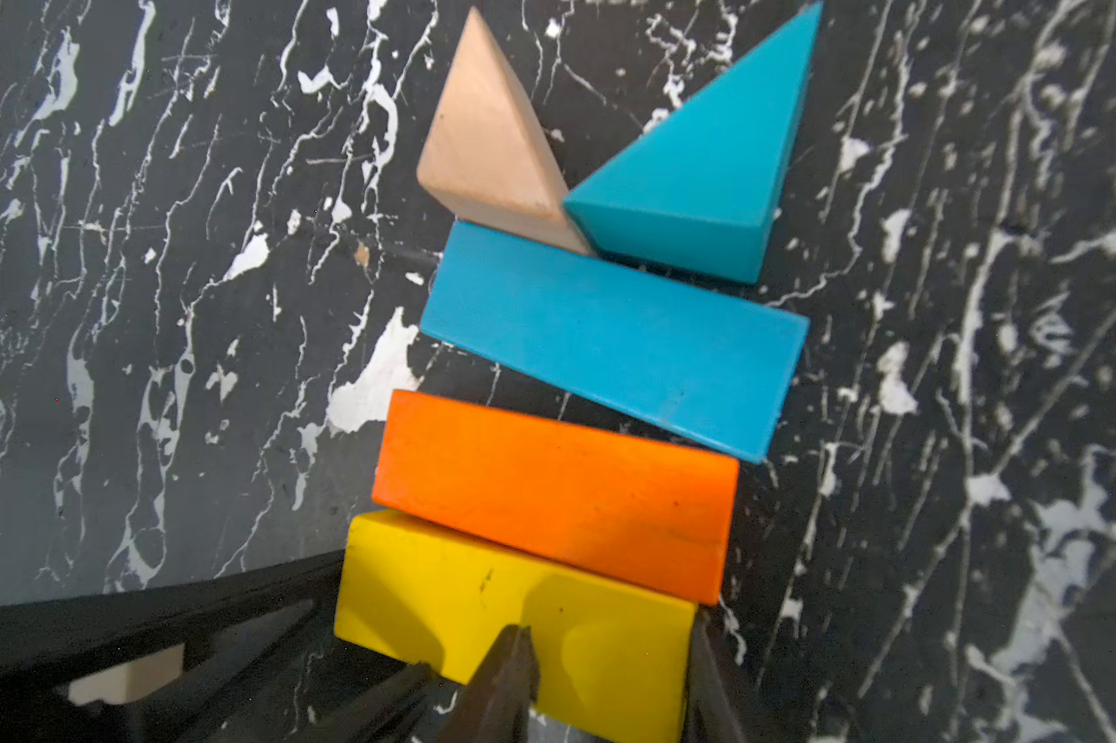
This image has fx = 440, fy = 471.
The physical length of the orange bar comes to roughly 3.0 inches.
